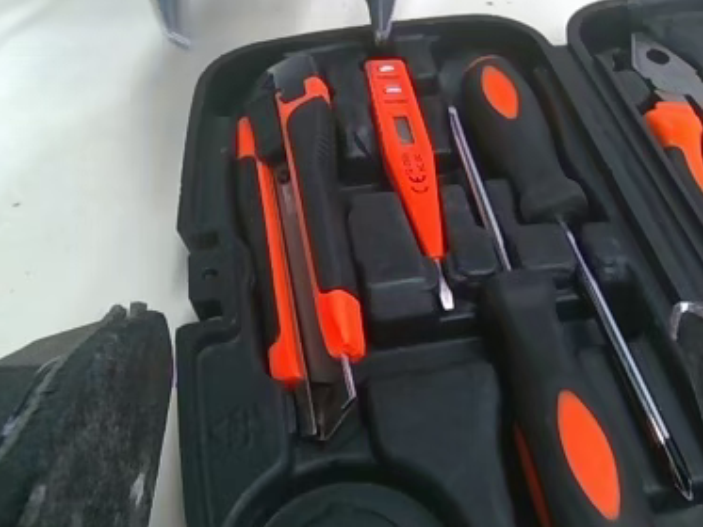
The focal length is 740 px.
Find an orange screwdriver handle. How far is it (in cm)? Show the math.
Position in the image: (590, 505)
Opposite edges: (521, 452), (606, 422)
Size in the image = sqrt((606 - 521)^2 + (452 - 422)^2) = 90 px
Real size ≈ 2.2 cm
Depth = focal length * real size / size in the image = 740 * 2.2 / 90 = 18.1 cm
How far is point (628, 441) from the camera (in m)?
0.190
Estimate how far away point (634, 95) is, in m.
0.277
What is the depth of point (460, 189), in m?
0.255
